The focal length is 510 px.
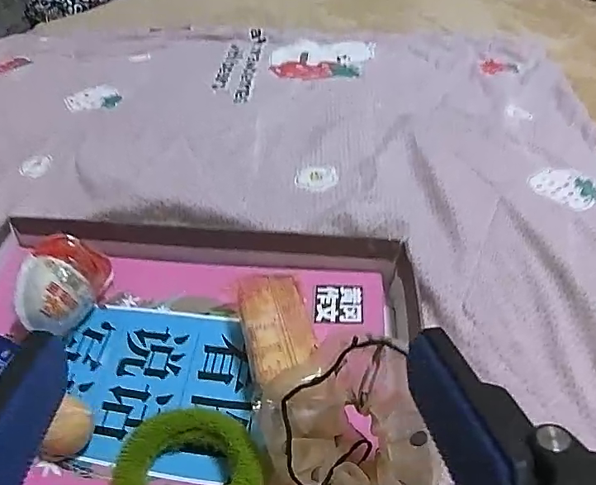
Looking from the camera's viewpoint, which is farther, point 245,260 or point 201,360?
point 245,260

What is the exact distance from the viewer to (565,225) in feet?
1.287

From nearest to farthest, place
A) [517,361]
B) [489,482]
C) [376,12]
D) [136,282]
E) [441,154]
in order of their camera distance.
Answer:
[489,482] → [517,361] → [136,282] → [441,154] → [376,12]

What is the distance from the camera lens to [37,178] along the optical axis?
1.430 ft

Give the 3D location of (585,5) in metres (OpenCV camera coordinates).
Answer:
(0.828, -0.629, 1.138)

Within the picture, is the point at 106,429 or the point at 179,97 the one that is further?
the point at 179,97

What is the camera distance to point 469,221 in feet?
1.295

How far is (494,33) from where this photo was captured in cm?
83.7

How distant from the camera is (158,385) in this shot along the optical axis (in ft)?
0.941

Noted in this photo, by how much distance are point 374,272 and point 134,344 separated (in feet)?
0.560

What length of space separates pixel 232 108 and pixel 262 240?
0.238 m

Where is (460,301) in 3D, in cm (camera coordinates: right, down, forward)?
(11.2, 4.2, 33.5)

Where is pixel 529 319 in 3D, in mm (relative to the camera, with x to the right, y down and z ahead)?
(160, 55, 322)

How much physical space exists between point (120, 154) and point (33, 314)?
0.223 metres

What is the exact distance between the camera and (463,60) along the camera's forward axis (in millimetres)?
670

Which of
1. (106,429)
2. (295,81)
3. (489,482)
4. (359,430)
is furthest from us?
(295,81)

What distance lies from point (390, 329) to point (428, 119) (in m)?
0.285

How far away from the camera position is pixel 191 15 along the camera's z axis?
88.9 centimetres

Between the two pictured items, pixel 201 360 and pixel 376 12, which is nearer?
pixel 201 360

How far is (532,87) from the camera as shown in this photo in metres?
0.605

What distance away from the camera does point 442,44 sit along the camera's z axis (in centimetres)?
72.7

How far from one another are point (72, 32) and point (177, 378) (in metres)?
0.807

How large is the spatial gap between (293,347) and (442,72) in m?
0.492
